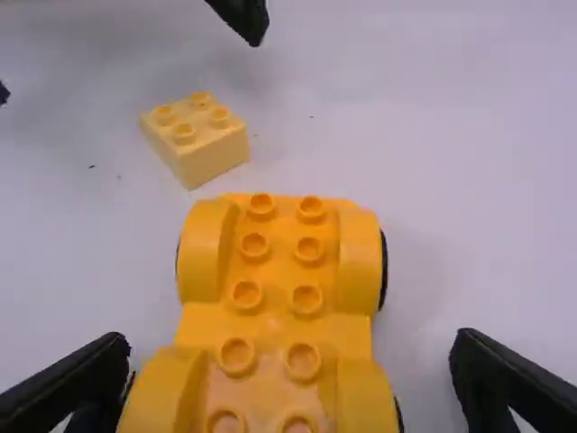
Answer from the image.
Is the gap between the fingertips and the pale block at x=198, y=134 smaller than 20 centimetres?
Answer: yes
